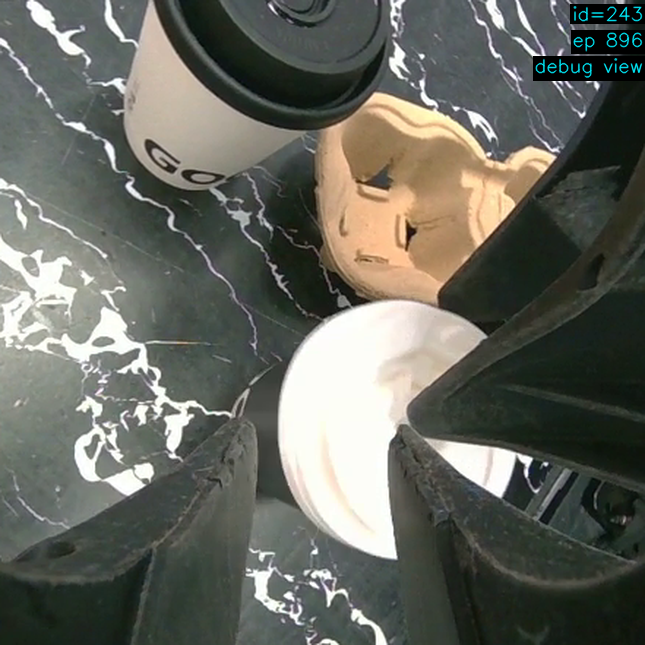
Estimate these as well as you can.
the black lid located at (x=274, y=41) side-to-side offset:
left 1.5 centimetres
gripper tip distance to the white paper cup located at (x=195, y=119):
14.1 centimetres
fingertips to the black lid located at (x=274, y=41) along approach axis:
11.9 centimetres
